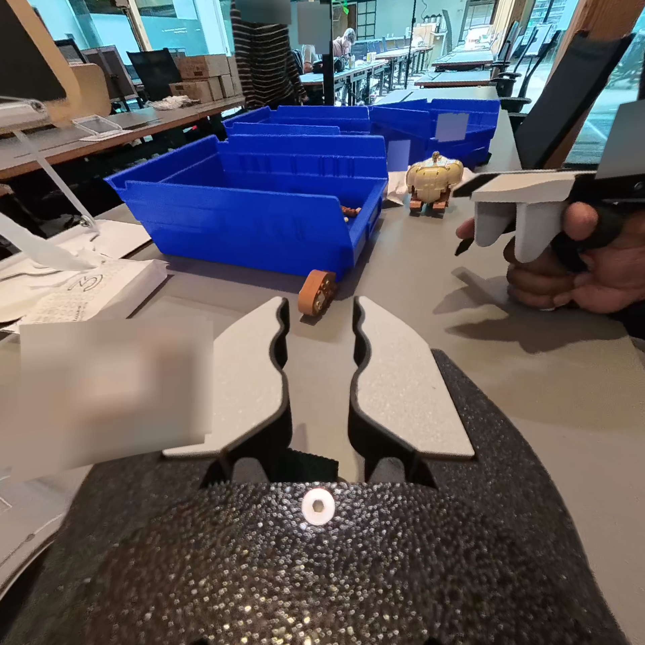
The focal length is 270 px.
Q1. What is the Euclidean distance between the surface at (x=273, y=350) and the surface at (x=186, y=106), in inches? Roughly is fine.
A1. 110 in

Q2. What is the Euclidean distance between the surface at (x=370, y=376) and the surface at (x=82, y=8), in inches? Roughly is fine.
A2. 308 in

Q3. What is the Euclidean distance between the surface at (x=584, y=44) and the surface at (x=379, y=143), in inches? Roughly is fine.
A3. 34 in

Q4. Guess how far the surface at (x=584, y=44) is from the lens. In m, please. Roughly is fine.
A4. 0.72 m

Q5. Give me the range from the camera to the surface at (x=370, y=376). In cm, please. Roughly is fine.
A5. 8 cm

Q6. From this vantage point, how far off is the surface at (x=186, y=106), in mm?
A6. 2082 mm

